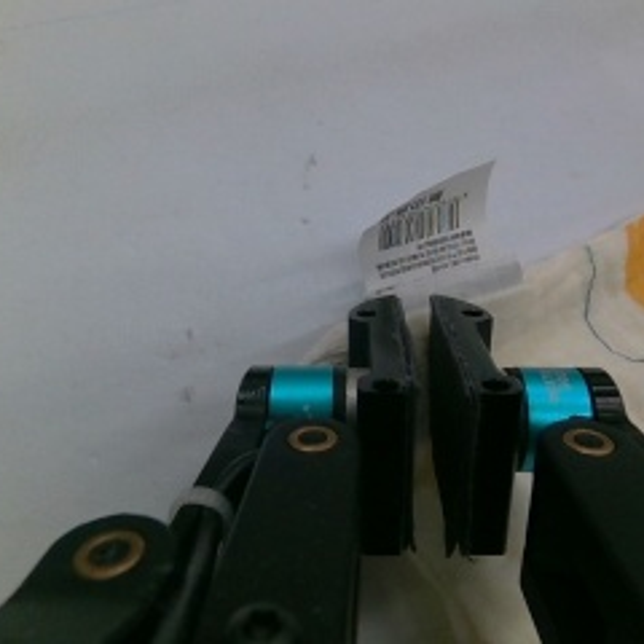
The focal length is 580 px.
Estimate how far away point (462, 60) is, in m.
0.16
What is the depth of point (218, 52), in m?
0.15
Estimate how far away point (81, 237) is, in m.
0.12
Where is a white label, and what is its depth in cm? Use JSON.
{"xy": [430, 253], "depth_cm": 10.8}
